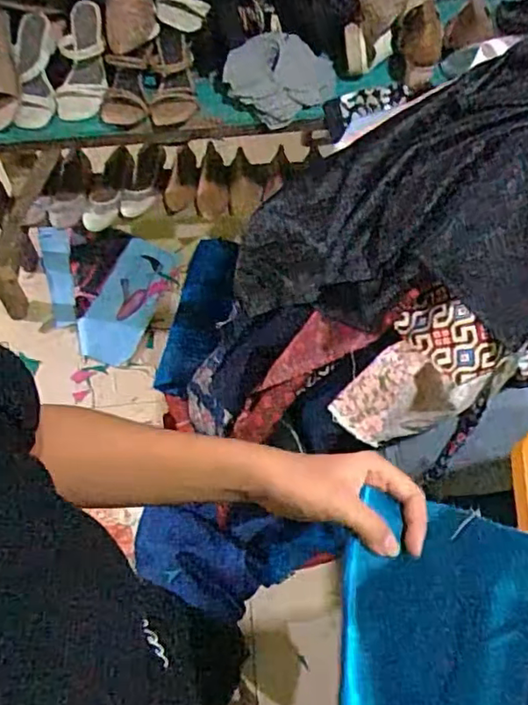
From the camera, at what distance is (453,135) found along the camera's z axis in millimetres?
707

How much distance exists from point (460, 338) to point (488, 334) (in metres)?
0.033

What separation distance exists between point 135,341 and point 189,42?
2.495 ft

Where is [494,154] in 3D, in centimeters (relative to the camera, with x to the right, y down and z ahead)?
(25.9, -22.3, 66.3)

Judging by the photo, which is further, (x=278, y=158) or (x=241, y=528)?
(x=278, y=158)

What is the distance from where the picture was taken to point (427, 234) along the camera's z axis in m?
0.687

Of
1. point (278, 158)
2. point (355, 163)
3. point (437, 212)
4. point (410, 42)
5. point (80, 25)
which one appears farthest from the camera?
point (278, 158)

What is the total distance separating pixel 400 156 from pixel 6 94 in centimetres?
81.9

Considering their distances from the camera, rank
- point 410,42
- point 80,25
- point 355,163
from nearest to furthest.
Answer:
point 355,163
point 410,42
point 80,25

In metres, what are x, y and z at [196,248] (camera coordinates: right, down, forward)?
(-0.198, -0.305, 1.758)

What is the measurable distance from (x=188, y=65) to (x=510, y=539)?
3.346 ft

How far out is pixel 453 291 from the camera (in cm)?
68.9

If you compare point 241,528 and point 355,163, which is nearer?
point 355,163

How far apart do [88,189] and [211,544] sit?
92.7cm

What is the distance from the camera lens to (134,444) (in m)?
0.439

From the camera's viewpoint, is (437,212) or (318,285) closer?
(437,212)

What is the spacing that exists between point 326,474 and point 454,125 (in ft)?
1.666

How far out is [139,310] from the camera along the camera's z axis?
5.458ft

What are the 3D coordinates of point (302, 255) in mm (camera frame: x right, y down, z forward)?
(51, -130, 798)

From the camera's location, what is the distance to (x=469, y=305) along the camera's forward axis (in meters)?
0.683

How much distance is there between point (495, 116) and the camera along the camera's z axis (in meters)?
0.697

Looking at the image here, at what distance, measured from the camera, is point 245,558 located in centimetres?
122.6

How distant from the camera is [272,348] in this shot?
3.067 feet
